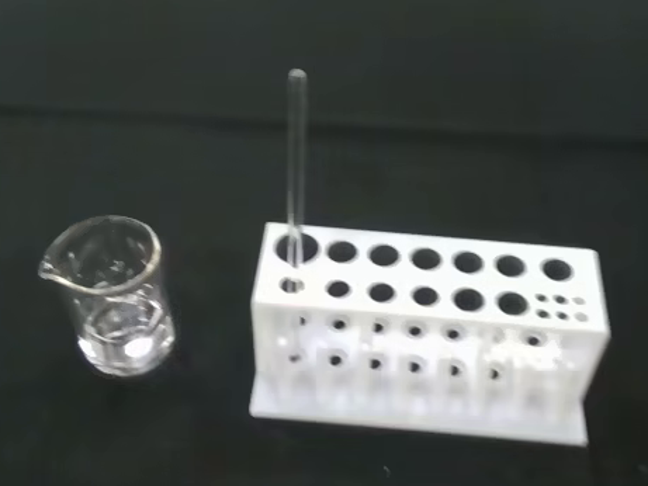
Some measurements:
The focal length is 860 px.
Is the surface at (x=234, y=101) nearer to the point the photo was taken from than the surface at (x=42, y=327)? Yes or no?
Answer: no
how far the surface at (x=42, y=327) from the surface at (x=110, y=451)
Answer in a sentence.
Answer: I get 11.9 cm.
the camera and the surface at (x=614, y=416) more than 110 cm apart? Yes or no?
Answer: no
